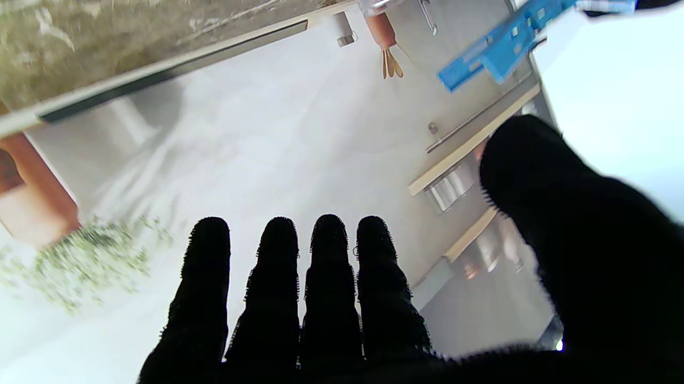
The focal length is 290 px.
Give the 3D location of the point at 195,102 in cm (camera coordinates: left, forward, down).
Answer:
(24.4, 52.0, -15.7)

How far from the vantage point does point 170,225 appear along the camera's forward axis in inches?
19.46

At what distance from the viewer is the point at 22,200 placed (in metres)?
0.40

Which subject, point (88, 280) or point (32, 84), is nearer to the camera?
point (32, 84)

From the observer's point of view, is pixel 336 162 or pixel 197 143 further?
pixel 336 162

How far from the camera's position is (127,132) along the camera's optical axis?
466mm

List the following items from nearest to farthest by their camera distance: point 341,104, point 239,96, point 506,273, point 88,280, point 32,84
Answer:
1. point 32,84
2. point 88,280
3. point 239,96
4. point 341,104
5. point 506,273

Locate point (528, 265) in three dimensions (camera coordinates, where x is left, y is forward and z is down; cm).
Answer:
(-60.1, 88.9, 23.1)

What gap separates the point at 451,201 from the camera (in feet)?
2.52

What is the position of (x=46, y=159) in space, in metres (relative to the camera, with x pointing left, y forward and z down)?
(0.412, 0.415, -0.046)

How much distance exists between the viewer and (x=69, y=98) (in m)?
0.38

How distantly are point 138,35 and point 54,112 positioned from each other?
0.623 ft

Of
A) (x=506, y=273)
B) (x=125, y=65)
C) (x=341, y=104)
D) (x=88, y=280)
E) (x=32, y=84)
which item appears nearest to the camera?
(x=32, y=84)

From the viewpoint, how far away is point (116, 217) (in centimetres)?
45.4

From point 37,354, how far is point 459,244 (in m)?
0.84

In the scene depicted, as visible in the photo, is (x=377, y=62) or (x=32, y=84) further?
(x=377, y=62)

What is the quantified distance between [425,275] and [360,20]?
25.07 inches

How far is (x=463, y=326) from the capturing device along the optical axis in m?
0.74

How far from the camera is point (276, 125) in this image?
59.1 centimetres

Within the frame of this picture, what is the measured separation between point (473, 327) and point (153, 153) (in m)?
0.83

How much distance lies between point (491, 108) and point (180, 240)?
888 mm

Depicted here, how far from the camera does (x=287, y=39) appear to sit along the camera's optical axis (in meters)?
0.61

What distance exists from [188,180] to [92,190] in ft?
0.44
